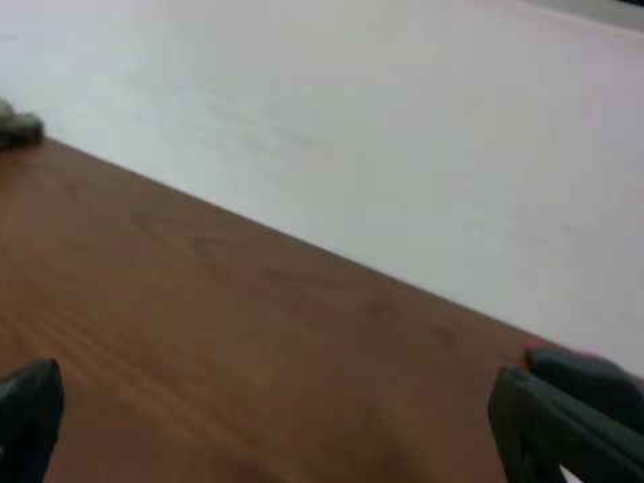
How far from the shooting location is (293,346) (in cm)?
45.4

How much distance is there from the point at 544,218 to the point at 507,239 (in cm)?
4.6

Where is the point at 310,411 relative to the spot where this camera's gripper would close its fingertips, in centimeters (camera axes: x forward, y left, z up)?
(30.0, 0.1, -11.9)

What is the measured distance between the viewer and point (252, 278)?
52.9cm

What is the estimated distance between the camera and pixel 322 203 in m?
0.600

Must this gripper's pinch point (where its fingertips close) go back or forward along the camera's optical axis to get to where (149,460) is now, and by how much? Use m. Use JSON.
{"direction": "forward", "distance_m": 0.216}

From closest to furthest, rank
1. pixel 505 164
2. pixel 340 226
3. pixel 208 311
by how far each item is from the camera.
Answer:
pixel 208 311 → pixel 505 164 → pixel 340 226

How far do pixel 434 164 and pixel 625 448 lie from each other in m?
0.496

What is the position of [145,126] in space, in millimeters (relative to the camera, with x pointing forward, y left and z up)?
(618, 261, 170)

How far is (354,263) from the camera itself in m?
0.625

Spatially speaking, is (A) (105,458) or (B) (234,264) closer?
(A) (105,458)

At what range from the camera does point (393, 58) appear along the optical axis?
50.1 centimetres

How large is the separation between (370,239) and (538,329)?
249 mm

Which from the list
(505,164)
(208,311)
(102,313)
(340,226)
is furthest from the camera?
(340,226)

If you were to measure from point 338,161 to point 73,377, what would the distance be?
388 millimetres

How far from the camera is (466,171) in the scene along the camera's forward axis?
535 mm

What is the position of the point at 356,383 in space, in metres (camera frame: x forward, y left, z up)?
(0.439, -0.033, -0.141)

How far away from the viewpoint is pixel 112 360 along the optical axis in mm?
371

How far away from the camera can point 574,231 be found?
0.537m

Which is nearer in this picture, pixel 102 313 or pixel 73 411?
pixel 73 411

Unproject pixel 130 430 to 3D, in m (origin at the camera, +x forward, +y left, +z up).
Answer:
(0.325, 0.149, -0.147)

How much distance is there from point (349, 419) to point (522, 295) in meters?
0.313

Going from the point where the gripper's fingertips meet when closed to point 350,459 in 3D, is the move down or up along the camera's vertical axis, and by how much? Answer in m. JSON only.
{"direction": "down", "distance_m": 0.148}

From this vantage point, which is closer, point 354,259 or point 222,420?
point 222,420

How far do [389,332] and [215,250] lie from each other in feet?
0.782

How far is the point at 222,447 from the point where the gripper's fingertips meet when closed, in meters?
0.284

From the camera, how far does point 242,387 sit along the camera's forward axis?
39.2 cm
